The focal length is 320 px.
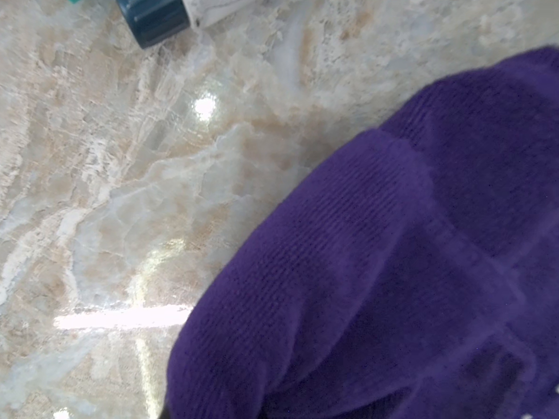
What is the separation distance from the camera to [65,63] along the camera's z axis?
120 millimetres

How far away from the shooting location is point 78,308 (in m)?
0.140

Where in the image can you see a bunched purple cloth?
(422, 285)

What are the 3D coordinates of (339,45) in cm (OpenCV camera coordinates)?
(2.1, -5.9, 13.1)

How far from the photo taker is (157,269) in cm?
14.1

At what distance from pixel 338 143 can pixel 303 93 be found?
24 millimetres

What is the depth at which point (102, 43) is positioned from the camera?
0.121 metres

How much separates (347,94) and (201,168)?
0.214 ft

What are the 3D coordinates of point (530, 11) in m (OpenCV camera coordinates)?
(0.088, -0.066, 0.137)

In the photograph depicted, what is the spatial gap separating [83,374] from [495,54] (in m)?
0.225

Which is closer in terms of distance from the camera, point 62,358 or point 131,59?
point 131,59

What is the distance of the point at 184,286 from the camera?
0.144 m

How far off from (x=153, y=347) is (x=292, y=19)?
0.150 metres

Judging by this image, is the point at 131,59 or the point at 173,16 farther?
the point at 131,59

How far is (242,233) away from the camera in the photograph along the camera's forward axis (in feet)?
0.465

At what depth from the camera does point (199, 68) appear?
0.127 m

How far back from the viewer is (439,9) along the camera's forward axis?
133mm

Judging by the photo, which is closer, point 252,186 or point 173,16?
point 173,16
